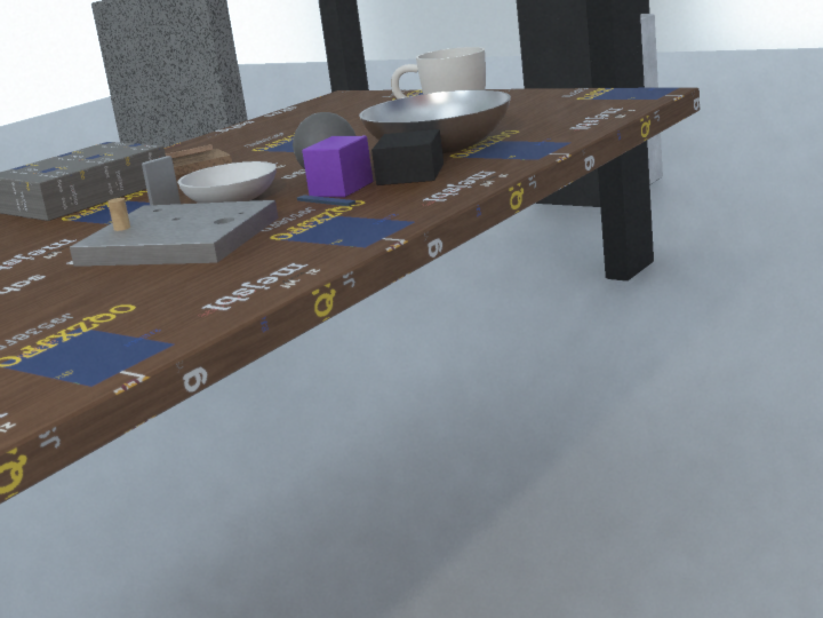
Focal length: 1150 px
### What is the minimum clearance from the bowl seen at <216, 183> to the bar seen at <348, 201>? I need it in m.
0.034 m

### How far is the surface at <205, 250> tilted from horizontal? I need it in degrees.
90 deg

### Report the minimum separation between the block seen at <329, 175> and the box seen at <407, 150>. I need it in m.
0.006 m

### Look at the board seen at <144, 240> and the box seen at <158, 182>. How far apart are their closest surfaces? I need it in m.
0.037 m

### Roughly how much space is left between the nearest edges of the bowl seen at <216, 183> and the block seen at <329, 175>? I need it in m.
0.035 m

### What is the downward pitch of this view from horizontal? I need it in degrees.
20 deg

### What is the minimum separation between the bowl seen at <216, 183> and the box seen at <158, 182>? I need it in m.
0.005 m

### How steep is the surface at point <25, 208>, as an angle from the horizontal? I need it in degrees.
90 deg

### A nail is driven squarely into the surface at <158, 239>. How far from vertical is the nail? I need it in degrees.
2 deg

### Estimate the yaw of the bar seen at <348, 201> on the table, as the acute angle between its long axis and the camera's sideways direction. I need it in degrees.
41 deg

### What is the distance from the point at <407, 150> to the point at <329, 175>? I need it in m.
0.080 m

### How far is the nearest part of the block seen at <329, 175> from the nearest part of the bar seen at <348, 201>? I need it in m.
0.005 m

